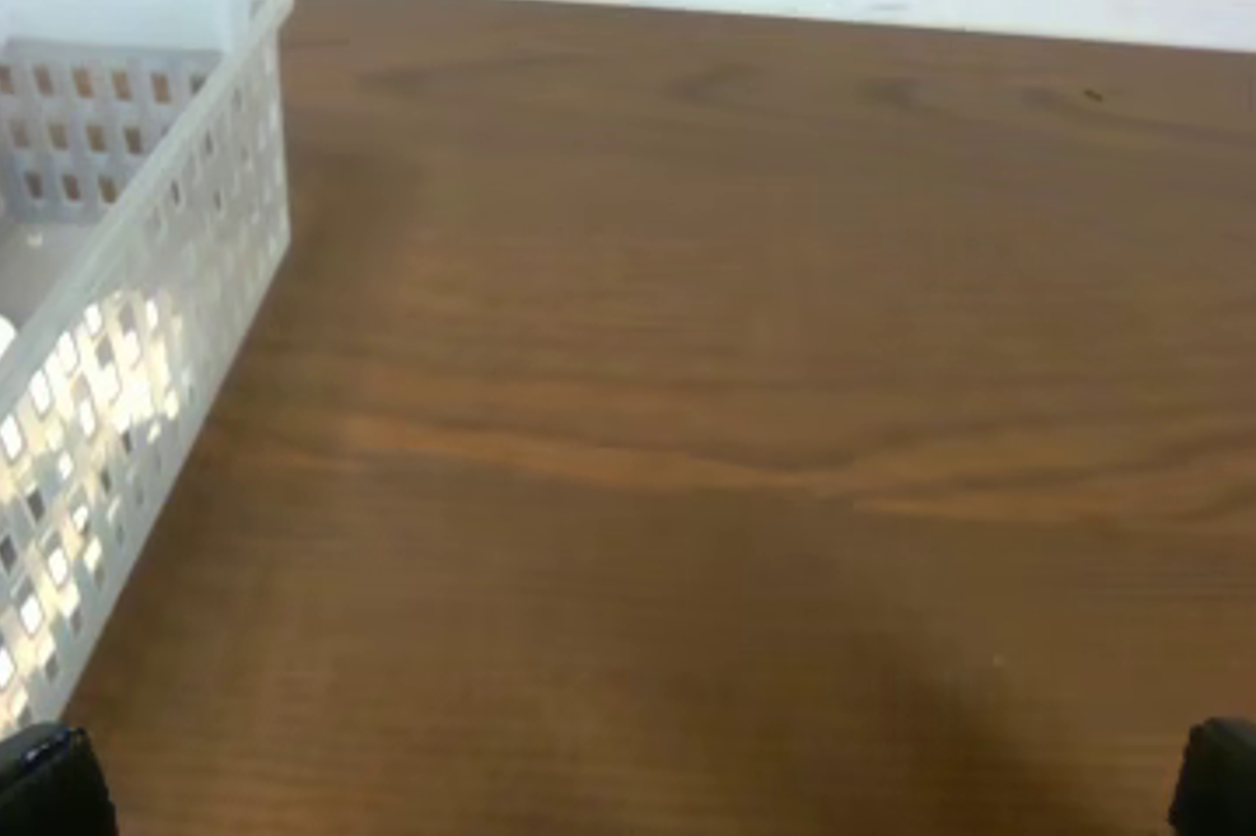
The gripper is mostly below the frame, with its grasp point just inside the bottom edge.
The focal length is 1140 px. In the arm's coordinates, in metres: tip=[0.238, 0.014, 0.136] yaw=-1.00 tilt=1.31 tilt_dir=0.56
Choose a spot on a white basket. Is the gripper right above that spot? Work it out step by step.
White basket: pixel (110, 232)
Going straight down, the gripper lands: below the picture
Gap right in the picture ≈ -0.115 m
Gap up in the picture ≈ 0.169 m
Picture right, in the arm's axes = (cos(yaw), sin(yaw)) = (cos(-1.00), sin(-1.00)) = (0.540, -0.841)
Picture up, in the arm's axes = (-sin(yaw), cos(yaw)) = (0.841, 0.540)
Move = gap right × picture right + gap up × picture up = -0.115 × (0.540, -0.841) + 0.169 × (0.841, 0.540) = (0.080, 0.188) m
New position = tip + move = (0.238, 0.014) + (0.080, 0.188) = (0.318, 0.202) m
Distance to move = √(0.080² + 0.188²) = 0.204 m
Lined up (within 0.02 m)? 0.204 ≥ 0.02, so no
